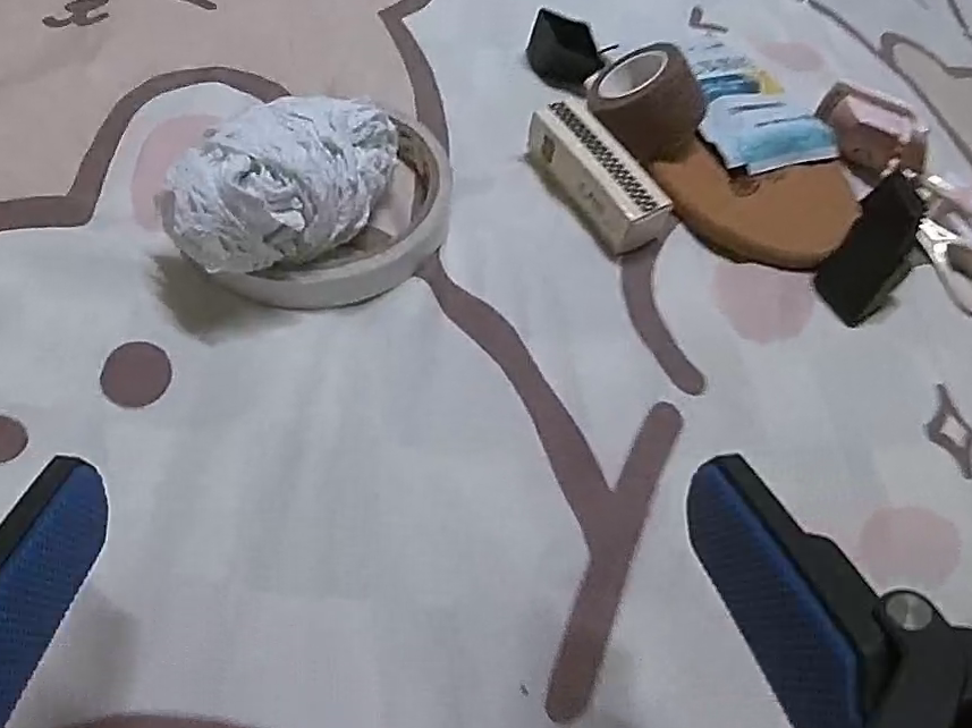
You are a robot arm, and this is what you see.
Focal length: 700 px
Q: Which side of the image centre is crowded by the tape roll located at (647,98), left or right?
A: right
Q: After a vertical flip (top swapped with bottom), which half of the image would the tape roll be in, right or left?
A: right
